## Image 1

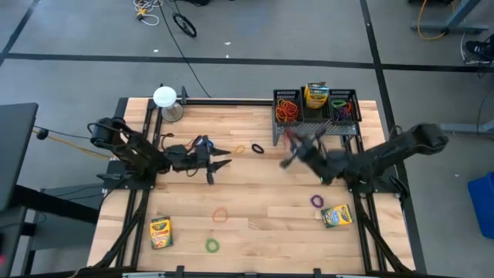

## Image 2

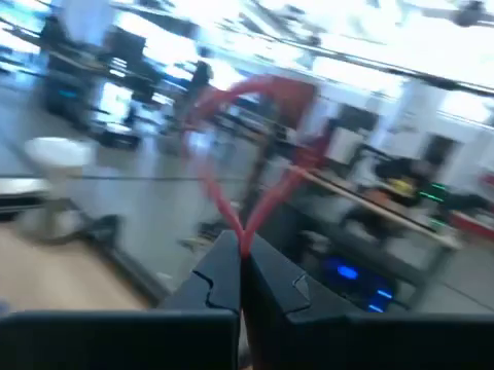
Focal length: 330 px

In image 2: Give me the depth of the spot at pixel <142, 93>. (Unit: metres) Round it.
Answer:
Roughly 4.0 m
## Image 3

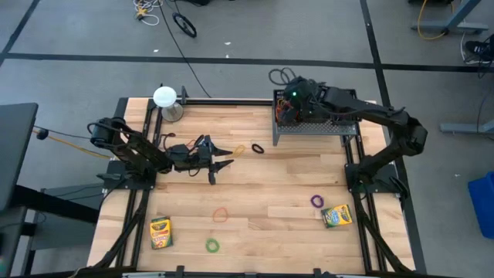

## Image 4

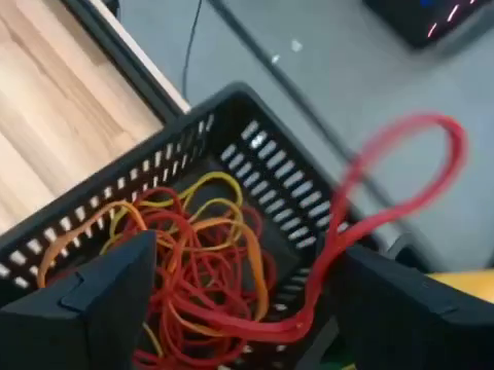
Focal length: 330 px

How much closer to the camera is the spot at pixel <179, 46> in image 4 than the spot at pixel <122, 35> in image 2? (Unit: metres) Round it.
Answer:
2.4 m
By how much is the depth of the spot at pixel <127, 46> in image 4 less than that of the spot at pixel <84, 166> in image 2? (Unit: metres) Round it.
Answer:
0.2 m
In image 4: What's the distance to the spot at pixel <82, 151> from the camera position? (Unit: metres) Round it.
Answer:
Roughly 0.3 m
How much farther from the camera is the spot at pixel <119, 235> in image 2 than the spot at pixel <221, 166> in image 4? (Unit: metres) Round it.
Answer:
0.5 m
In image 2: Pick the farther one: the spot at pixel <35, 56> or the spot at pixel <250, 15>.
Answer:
The spot at pixel <35, 56>
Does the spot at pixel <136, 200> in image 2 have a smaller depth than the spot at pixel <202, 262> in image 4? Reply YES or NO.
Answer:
NO
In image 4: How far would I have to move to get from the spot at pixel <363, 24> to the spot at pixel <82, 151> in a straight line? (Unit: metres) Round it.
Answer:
Roughly 2.1 m
